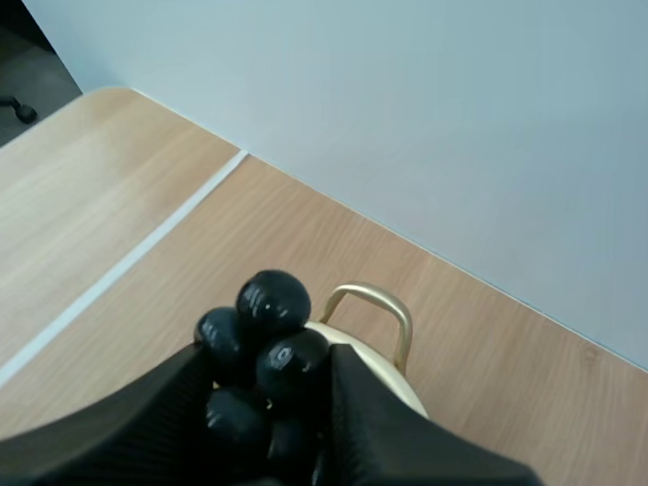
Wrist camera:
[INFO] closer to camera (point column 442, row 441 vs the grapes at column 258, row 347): Point column 442, row 441
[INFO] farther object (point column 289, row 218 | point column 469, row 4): Point column 289, row 218
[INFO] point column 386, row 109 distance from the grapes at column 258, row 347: 7.6 inches
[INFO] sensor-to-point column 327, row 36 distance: 9.9 inches
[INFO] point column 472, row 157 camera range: 9.8 inches
